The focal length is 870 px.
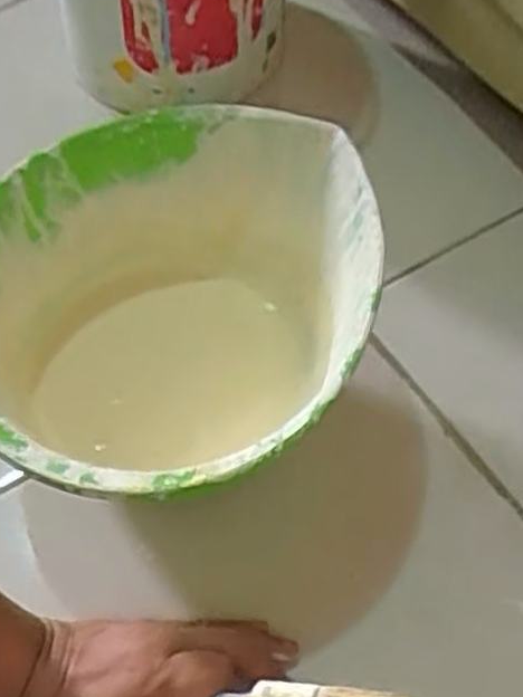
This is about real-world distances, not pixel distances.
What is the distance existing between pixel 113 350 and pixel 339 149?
0.656ft

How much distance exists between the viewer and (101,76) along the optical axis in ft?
2.449

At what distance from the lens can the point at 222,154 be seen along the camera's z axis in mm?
548

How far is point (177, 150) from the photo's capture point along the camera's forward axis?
1.812ft

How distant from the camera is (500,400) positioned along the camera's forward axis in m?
0.587

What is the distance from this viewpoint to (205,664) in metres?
0.417

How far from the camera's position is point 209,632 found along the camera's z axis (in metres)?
0.443

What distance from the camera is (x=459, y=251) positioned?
2.185ft

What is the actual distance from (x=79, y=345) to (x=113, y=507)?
13.7 cm

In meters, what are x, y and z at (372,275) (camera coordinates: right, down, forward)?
(0.056, -0.034, 0.483)

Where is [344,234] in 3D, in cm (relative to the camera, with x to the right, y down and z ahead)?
(4.5, -6.0, 52.0)

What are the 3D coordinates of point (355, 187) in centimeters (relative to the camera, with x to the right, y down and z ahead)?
(4.9, -8.2, 50.9)

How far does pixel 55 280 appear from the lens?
593 millimetres

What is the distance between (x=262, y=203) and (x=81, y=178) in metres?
0.110

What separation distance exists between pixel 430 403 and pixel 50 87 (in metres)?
0.429

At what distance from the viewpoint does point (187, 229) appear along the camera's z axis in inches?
22.56
